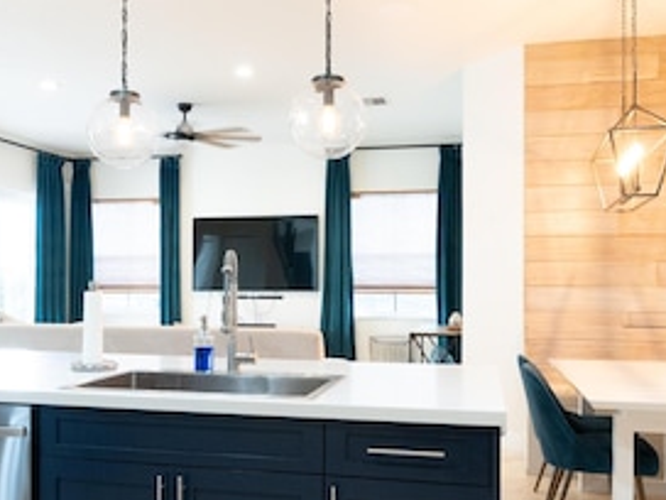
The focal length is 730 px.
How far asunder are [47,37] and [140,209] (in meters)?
3.97

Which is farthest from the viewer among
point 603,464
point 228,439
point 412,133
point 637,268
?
point 412,133

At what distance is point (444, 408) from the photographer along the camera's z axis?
184cm

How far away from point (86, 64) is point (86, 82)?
444mm

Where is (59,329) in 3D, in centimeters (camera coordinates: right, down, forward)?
(-160, 47, 415)

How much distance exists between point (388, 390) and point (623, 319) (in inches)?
112

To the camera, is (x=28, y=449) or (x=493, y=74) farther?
(x=493, y=74)

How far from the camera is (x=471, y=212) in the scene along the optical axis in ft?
15.4

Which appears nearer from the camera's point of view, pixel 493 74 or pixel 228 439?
pixel 228 439

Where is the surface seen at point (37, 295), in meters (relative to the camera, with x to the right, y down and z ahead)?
(-3.28, 0.51, 7.90)

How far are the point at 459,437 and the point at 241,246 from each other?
614 centimetres

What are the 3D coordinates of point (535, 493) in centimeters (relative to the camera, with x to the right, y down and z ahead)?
(112, 136, 405)

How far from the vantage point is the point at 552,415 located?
3291 mm

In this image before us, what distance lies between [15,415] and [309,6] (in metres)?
2.82

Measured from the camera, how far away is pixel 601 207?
14.8 ft

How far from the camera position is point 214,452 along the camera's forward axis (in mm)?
1994

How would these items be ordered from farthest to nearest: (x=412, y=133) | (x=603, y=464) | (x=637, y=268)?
(x=412, y=133) > (x=637, y=268) > (x=603, y=464)

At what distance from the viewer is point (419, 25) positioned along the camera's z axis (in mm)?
4359

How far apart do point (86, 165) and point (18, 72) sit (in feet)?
10.7

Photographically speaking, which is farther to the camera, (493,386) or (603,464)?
(603,464)

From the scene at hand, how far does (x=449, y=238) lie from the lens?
7.48 meters

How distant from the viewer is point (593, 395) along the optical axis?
10.0 feet

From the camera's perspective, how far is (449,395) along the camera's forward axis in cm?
204
